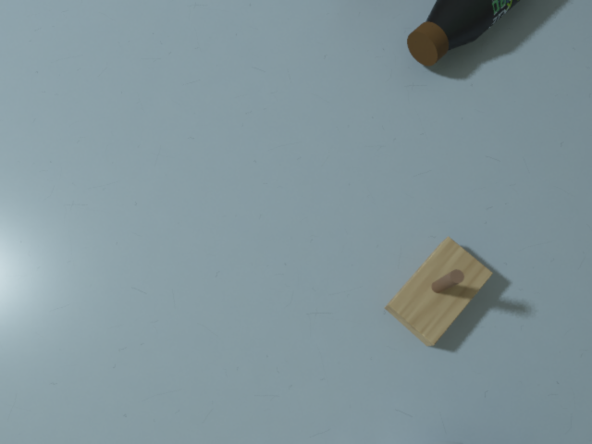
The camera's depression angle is 73 deg.
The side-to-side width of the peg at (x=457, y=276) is 8 millimeters.
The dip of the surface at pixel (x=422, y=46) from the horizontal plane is 90 deg.
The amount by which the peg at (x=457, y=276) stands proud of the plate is 40 millimeters.
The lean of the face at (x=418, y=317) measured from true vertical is 90 deg.
